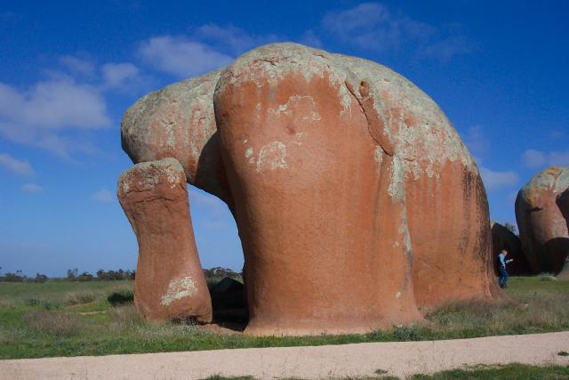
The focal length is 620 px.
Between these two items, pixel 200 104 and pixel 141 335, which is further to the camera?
pixel 200 104

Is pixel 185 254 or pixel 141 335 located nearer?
pixel 141 335

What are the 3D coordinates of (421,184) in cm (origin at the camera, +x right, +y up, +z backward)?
(234, 9, -1063)

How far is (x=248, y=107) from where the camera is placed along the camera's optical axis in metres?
9.05

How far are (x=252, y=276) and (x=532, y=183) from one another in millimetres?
18224

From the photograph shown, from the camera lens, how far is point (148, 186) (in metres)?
10.3

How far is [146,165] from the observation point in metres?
10.3

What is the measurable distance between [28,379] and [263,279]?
3748mm

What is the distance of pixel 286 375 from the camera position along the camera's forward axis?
19.9 ft

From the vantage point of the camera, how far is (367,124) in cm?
921

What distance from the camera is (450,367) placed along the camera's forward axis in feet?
20.7

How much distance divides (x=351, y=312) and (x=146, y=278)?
360 centimetres

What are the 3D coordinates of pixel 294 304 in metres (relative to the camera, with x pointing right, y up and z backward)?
(0.14, -1.59, -8.65)

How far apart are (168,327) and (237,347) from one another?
77.3 inches

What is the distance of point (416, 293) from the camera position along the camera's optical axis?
35.4 ft

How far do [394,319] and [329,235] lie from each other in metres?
1.60

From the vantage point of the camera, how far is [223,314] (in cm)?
1220

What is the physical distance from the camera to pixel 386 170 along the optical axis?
9.38 meters

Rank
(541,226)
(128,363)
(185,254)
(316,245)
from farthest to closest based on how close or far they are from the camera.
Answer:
(541,226) > (185,254) > (316,245) > (128,363)

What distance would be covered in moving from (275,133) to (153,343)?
3.30m

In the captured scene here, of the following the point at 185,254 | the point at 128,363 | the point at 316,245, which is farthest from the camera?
the point at 185,254

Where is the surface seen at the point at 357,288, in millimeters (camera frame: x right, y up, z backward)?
(1035, -1393, -8805)

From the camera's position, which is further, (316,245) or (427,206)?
(427,206)
